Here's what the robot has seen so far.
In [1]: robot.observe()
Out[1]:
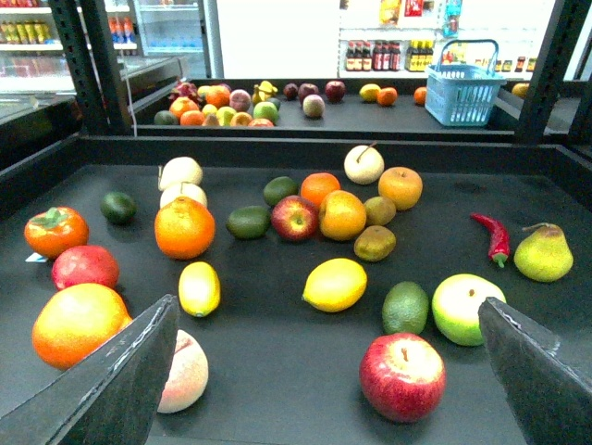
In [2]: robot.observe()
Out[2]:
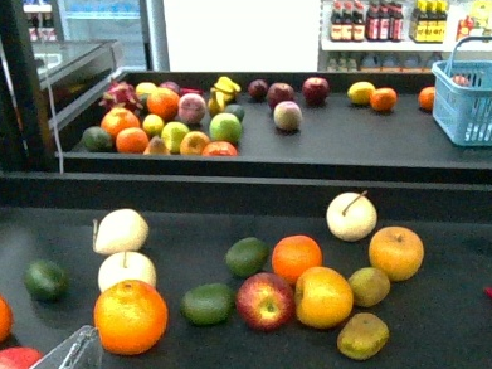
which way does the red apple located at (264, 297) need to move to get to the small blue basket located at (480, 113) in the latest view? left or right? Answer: right
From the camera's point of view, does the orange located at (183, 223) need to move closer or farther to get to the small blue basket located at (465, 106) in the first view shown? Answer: farther
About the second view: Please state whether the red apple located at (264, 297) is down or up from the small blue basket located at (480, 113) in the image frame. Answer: down
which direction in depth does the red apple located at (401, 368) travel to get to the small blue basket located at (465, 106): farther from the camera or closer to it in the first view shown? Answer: farther
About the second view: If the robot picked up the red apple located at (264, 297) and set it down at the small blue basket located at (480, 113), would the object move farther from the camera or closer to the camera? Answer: farther
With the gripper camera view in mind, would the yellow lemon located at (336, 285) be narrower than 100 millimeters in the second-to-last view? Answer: Yes.
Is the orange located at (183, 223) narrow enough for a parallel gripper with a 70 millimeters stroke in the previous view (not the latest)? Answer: No.
